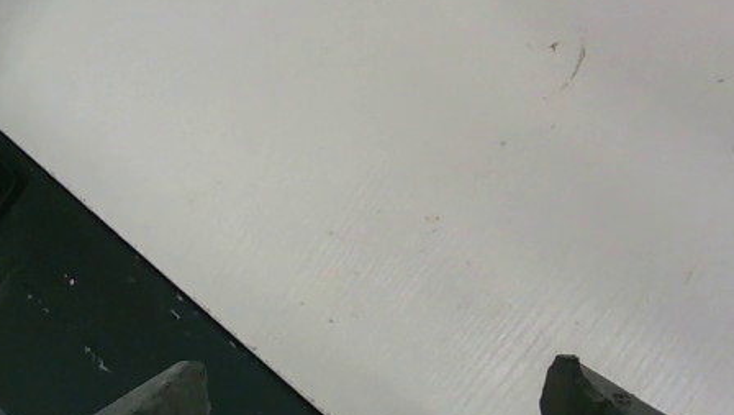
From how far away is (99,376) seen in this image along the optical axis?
0.41 m

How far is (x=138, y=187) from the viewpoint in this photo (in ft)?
1.45

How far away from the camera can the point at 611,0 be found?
39.0 cm

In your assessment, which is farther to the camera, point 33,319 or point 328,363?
point 33,319

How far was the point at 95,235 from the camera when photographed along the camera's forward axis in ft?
1.45

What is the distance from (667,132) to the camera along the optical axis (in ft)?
1.19

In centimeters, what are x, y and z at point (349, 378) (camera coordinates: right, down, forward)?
(-0.9, 9.2, 37.2)

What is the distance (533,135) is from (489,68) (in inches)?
1.85

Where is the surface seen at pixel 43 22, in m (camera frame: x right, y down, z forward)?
(-0.220, -0.124, 0.499)

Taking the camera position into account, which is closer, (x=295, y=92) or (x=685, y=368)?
(x=685, y=368)

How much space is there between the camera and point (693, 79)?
0.37 m

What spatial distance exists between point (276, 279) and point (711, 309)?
0.746ft

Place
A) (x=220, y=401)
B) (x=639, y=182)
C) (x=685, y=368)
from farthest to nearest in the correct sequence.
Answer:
(x=220, y=401)
(x=639, y=182)
(x=685, y=368)

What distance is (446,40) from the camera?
0.41 m

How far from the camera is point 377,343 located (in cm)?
37.4

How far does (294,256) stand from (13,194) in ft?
0.66

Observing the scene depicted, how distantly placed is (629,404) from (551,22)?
32.0cm

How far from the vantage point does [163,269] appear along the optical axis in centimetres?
42.1

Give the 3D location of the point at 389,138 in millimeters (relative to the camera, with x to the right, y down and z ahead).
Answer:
(12, -37, 404)

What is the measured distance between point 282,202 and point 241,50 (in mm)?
103

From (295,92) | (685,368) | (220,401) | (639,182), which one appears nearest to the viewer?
(685,368)

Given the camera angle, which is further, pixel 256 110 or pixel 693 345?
pixel 256 110

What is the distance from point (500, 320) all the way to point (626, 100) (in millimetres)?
132
